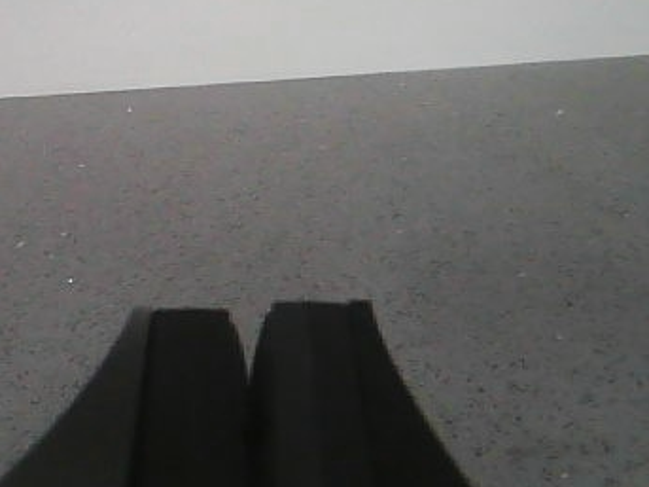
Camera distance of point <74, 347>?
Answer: Around 37.4 centimetres.
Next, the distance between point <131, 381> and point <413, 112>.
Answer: Around 54.0 centimetres.
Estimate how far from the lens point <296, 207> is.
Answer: Around 48.9 centimetres.
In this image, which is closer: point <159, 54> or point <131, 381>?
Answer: Point <131, 381>.
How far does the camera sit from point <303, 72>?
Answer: Around 70.7 centimetres.
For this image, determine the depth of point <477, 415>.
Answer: Around 32.9 centimetres.
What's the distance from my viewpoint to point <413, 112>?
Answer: Around 62.0 centimetres.
